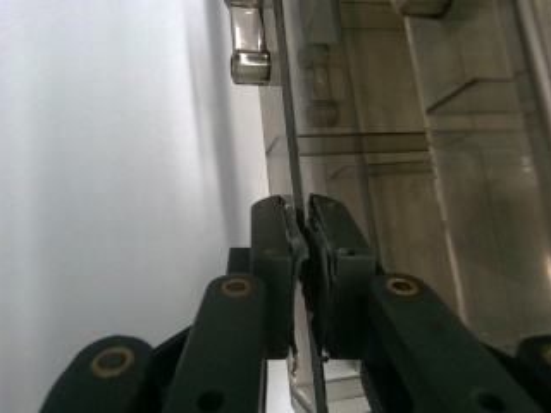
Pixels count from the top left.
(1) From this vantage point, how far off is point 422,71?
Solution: It's about 95 millimetres away.
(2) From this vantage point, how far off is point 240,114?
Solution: It's about 165 millimetres away.
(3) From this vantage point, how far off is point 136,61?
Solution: It's about 160 millimetres away.
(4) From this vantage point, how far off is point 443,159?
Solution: It's about 94 millimetres away.
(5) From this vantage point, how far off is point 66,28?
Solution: It's about 156 millimetres away.
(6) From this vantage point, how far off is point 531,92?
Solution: It's about 71 millimetres away.
